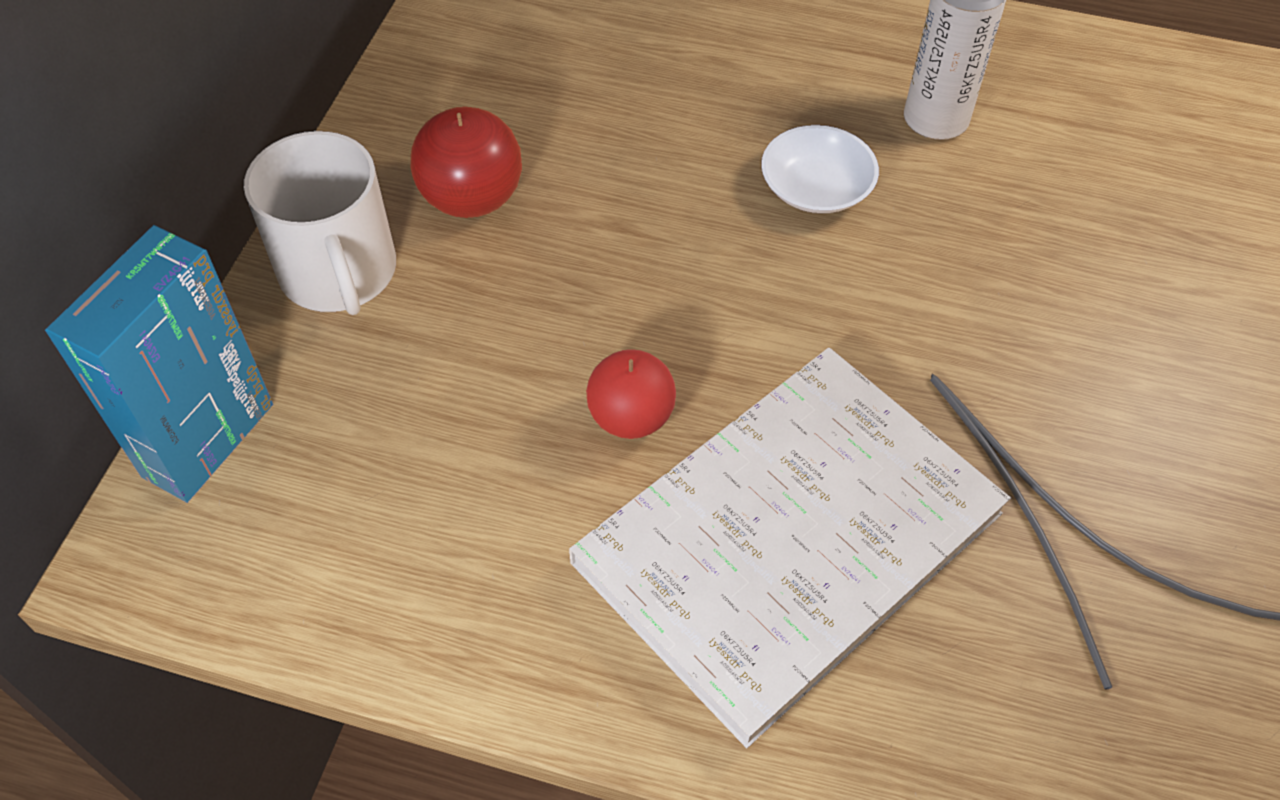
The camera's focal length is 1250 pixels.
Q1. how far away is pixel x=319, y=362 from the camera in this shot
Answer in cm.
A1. About 87.8 cm

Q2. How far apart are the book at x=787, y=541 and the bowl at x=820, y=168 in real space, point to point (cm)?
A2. About 34.0 cm

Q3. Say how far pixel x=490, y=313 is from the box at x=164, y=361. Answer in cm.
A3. About 24.5 cm

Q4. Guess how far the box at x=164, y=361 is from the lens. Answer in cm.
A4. About 73.2 cm

